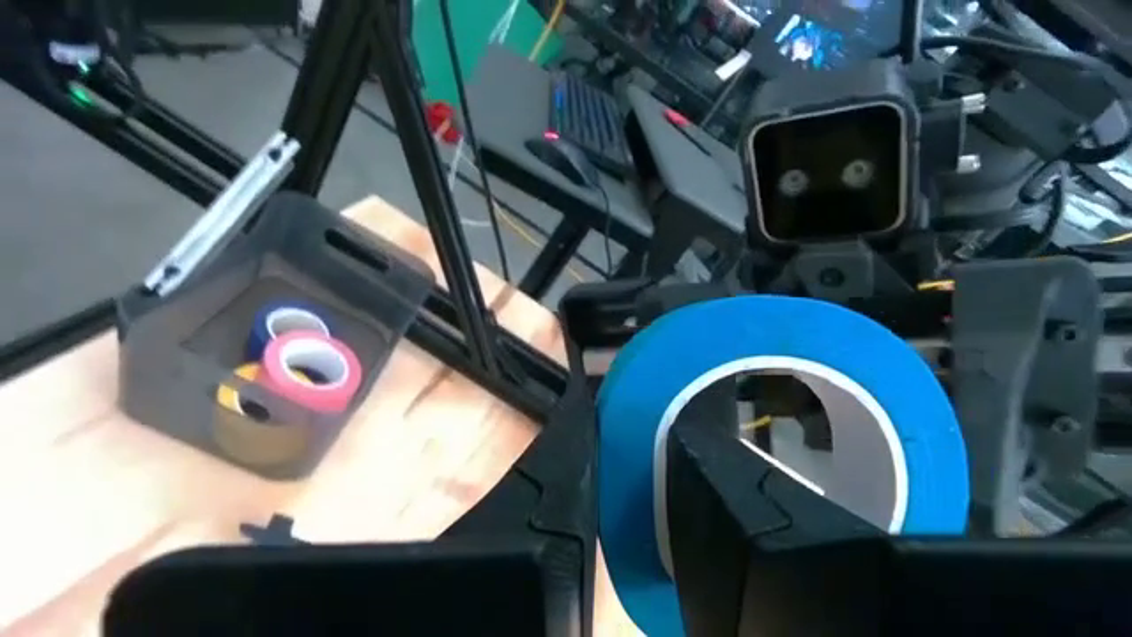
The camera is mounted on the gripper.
If this photo were printed on thin paper and viewed from the front, which side would the pink tape roll at (x=308, y=354) be on, right or left?

left

If you cut out the blue tape roll at (x=717, y=333) and the pink tape roll at (x=308, y=354) and pasted them in a row keeping their left-to-right order, which would be leftmost, the blue tape roll at (x=717, y=333) or the pink tape roll at (x=308, y=354)?

the pink tape roll

If someone wrongly assumed the pink tape roll at (x=308, y=354) and the blue tape roll at (x=717, y=333) were equally far from the camera, would they overestimate or underestimate how big the blue tape roll at (x=717, y=333) is compared with the pink tape roll at (x=308, y=354)?

overestimate

